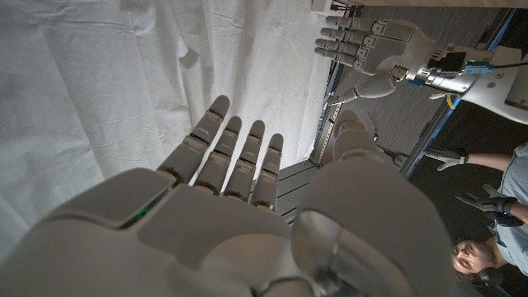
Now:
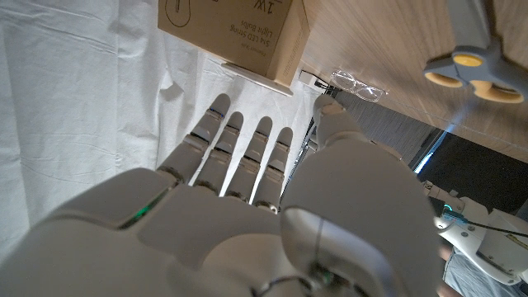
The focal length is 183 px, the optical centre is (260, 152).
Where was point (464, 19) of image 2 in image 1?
out of view
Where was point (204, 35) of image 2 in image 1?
out of view
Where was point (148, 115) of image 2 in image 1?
[175, 87]
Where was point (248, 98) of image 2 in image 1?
[262, 46]
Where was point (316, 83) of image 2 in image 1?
[332, 7]
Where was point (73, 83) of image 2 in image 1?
[108, 70]
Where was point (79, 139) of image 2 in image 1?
[127, 121]
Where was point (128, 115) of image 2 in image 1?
[158, 92]
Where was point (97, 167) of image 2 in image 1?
[148, 145]
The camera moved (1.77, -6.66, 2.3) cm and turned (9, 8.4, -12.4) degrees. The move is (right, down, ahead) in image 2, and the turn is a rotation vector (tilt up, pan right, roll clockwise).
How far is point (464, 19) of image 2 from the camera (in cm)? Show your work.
Match in image 1: out of view, so can't triangulate
Estimated depth ≈ 11.6 cm
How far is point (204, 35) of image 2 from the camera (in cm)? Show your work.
Match in image 1: out of view, so can't triangulate
Estimated depth ≈ 20.6 cm
